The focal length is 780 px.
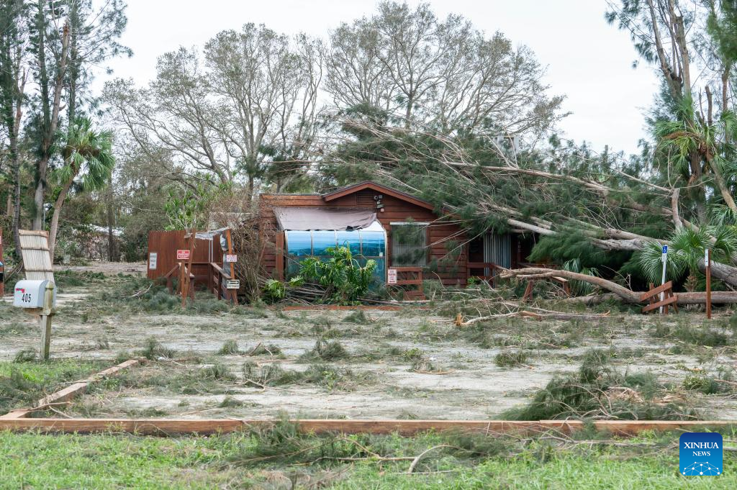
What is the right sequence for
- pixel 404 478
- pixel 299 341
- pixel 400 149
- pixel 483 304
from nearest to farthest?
1. pixel 404 478
2. pixel 299 341
3. pixel 483 304
4. pixel 400 149

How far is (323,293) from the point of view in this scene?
20.2 m

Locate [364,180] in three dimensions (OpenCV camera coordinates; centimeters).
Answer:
(-13, -204, 2475)

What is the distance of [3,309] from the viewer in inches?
645

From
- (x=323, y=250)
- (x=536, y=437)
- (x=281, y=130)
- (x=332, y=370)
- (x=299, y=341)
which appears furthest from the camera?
(x=281, y=130)

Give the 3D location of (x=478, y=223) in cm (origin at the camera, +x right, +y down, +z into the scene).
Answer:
(313, -62, 2217)

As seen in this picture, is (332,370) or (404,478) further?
(332,370)

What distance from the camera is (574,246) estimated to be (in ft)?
60.3

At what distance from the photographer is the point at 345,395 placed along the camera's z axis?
743 cm

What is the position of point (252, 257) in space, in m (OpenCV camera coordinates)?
(-3.00, 0.34, 20.19)

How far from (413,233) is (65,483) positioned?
732 inches

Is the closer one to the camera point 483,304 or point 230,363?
point 230,363

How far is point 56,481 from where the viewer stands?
4430mm

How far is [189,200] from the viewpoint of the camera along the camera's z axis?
118 feet

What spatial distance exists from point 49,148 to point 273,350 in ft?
69.1

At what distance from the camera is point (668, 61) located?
21688 millimetres

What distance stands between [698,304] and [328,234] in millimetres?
9816

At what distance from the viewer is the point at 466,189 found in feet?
71.8

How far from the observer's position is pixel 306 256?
21.4 metres

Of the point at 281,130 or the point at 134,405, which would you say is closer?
the point at 134,405

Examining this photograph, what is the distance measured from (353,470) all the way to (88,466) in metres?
1.60

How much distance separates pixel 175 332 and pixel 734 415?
939 cm

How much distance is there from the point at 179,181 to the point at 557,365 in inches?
1294
